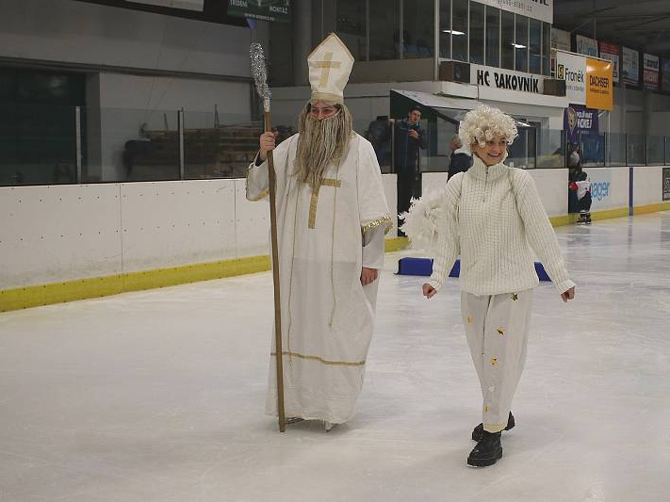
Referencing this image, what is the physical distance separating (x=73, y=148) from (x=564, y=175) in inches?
465

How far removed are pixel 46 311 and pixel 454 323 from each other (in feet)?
11.5

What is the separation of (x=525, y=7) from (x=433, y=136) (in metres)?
11.2

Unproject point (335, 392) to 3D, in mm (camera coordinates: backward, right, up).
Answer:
(-4785, 5, -666)

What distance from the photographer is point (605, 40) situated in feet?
118

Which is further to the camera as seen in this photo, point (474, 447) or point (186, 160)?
point (186, 160)

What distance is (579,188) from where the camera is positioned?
19.1 m

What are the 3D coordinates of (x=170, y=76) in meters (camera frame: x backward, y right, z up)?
(-18.16, -2.94, 3.11)

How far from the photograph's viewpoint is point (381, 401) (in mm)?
5458

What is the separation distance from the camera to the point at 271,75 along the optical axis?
21862 mm

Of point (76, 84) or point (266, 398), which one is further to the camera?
point (76, 84)

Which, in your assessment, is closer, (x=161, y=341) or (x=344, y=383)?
(x=344, y=383)

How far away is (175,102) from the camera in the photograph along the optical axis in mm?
18303

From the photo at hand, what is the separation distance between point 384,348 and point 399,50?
15.4 m

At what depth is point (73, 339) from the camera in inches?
291

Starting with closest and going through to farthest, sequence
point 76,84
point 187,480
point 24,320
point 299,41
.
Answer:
point 187,480
point 24,320
point 76,84
point 299,41

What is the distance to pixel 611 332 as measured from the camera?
750 centimetres

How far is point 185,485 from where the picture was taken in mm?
4043

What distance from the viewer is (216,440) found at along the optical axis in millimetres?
4710

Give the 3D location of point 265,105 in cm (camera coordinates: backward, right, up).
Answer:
(-495, -34, 71)

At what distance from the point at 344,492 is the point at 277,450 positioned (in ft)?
2.16

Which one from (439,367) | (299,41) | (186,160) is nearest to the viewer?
(439,367)

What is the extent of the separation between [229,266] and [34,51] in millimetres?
6517
